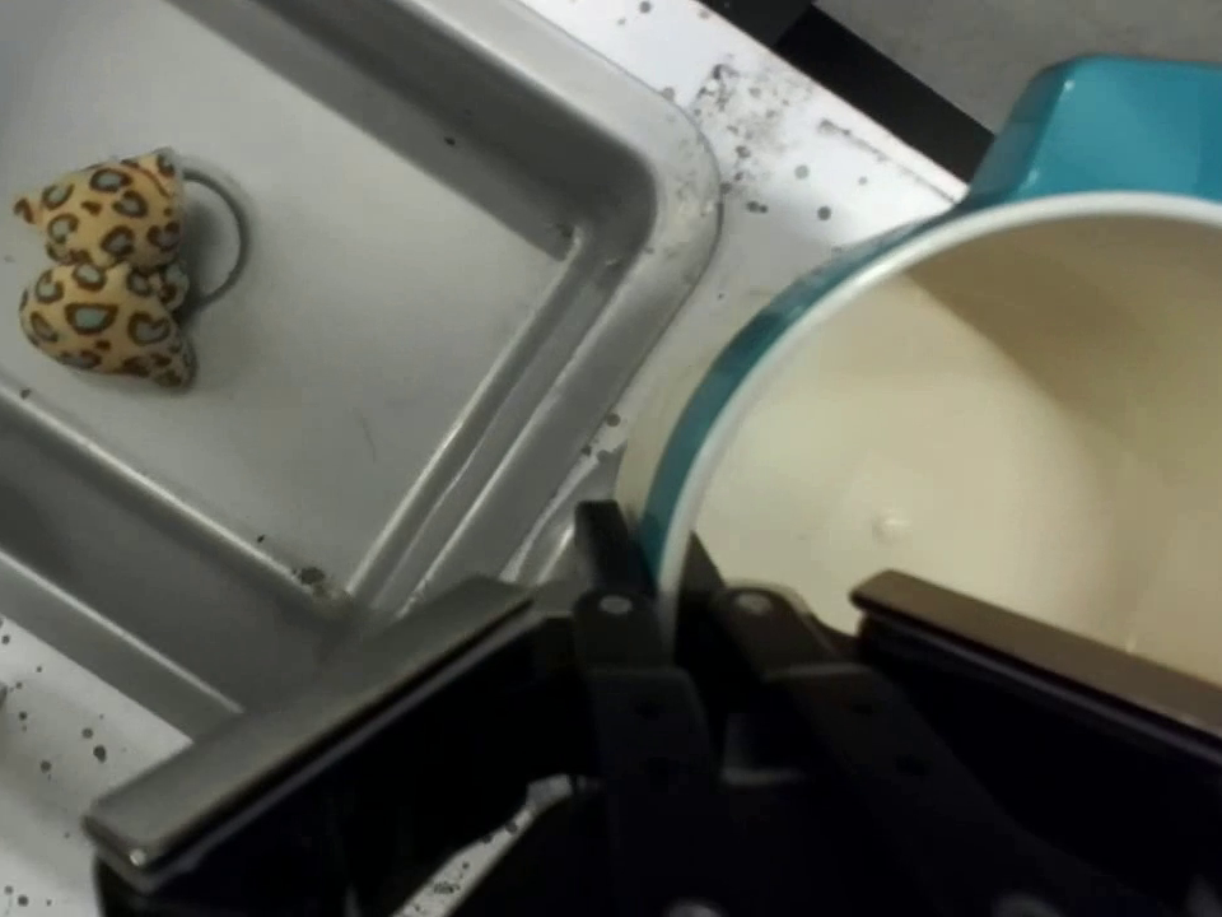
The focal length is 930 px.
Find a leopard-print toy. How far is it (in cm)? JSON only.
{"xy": [97, 310], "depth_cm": 26.0}
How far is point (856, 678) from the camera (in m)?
0.103
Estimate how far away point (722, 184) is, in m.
0.216
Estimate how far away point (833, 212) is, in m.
0.215
